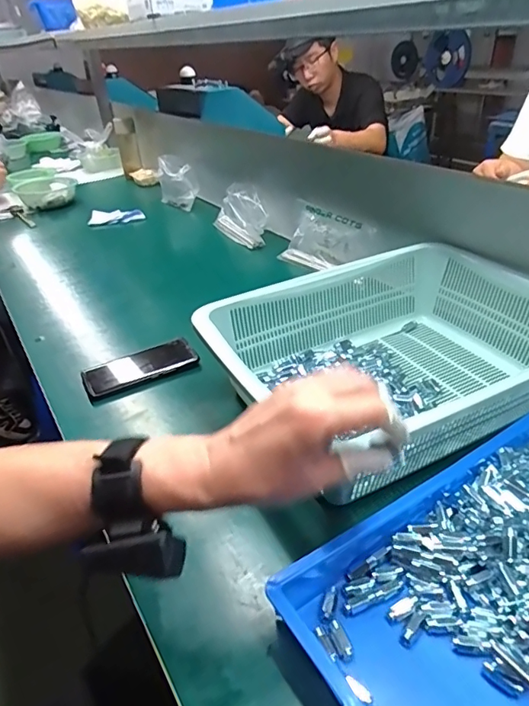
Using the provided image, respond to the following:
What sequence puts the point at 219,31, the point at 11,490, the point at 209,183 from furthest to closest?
the point at 209,183 > the point at 219,31 > the point at 11,490

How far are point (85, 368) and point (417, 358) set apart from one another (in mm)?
494

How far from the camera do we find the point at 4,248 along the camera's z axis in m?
1.218

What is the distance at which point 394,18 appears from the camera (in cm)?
55.9

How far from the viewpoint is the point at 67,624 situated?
3.870ft

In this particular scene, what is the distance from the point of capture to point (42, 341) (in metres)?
0.814

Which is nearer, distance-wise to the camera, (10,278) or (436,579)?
(436,579)

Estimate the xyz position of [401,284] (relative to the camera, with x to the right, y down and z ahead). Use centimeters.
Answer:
(21.4, -10.7, 75.8)

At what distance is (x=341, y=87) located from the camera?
1.837m

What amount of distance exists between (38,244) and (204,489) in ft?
3.635

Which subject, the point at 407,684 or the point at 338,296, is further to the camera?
the point at 338,296

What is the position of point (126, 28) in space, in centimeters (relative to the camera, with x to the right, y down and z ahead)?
(-34.3, -80.8, 120.9)

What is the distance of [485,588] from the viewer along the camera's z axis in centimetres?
40.2

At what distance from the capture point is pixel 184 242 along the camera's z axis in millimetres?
1365

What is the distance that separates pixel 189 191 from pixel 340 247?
0.632 metres

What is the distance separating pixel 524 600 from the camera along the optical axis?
1.258 ft

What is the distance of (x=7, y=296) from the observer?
1057 millimetres

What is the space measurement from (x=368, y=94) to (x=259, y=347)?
159.3 centimetres

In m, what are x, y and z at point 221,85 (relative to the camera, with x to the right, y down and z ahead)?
(-0.123, -0.765, 1.389)

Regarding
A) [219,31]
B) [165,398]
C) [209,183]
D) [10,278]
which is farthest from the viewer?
[209,183]

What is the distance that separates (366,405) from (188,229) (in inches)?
45.29

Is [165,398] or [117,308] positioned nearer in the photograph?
[165,398]

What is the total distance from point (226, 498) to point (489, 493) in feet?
0.850
